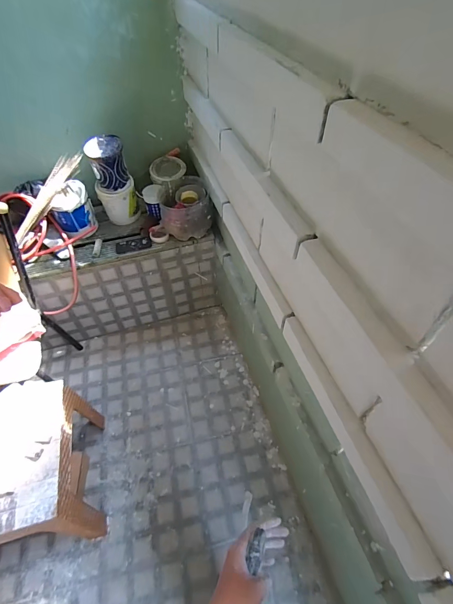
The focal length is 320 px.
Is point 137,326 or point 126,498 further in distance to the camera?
point 137,326

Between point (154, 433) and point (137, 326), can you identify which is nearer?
point (154, 433)

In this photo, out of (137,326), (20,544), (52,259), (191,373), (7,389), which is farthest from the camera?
(137,326)

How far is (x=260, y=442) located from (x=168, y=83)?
65.70 inches

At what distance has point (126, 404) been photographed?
1612 mm

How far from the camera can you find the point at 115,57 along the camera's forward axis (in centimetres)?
131.5

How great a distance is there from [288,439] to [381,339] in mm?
1039

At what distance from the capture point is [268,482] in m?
1.390

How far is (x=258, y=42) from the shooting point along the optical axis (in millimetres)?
694

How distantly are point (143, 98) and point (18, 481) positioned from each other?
157.0cm

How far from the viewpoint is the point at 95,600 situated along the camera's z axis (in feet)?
3.720

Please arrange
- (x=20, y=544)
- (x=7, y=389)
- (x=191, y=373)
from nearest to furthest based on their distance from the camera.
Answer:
1. (x=7, y=389)
2. (x=20, y=544)
3. (x=191, y=373)

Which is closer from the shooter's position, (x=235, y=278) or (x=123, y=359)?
(x=235, y=278)

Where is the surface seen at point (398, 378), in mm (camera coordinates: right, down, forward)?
(277, 123, 517)

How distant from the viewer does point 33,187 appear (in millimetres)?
1489

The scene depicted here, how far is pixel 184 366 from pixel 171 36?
1480 mm

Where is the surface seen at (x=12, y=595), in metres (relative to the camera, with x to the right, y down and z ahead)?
(-0.747, 1.025, 1.127)

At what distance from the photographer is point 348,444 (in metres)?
0.746

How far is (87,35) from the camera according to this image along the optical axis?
1252 mm

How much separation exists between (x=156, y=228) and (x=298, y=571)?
1.523m

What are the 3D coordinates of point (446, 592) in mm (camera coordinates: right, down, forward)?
(374, 493, 548)

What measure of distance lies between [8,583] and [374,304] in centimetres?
155.3

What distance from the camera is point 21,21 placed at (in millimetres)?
1199
